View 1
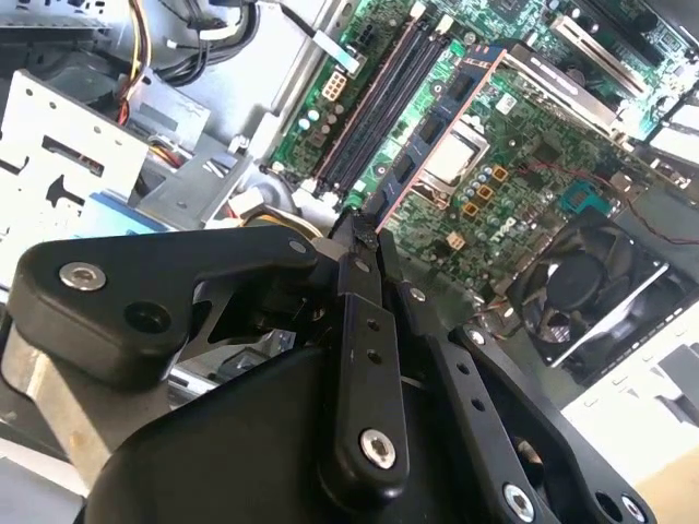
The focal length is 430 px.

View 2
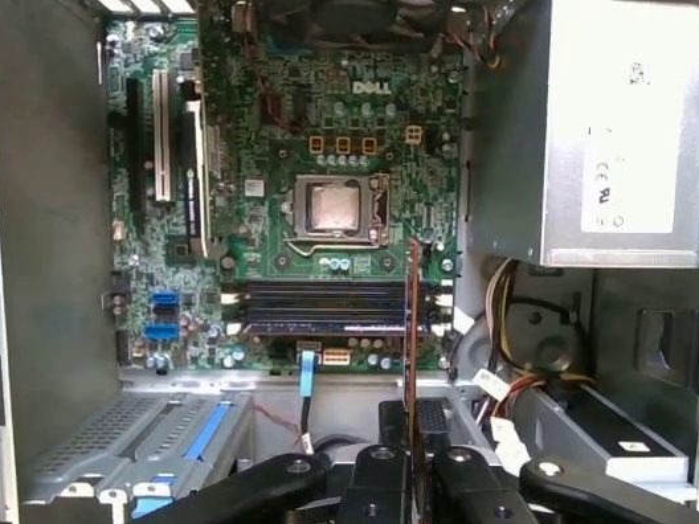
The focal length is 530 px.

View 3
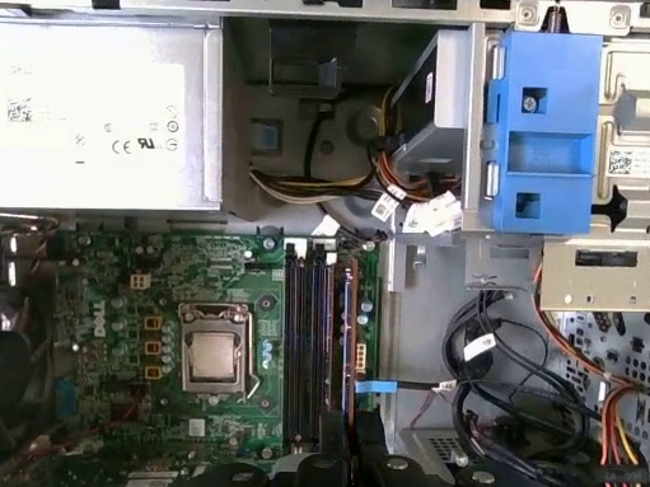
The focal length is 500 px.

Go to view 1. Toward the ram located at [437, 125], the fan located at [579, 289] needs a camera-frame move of 12.2 cm left, 6.9 cm up and 12.9 cm back.
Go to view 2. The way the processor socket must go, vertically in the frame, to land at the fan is up.
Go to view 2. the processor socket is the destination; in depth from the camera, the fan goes farther
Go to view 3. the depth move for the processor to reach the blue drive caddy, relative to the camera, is closer
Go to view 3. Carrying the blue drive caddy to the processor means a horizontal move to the left in the frame.
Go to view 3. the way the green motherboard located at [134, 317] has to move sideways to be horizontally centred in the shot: right.
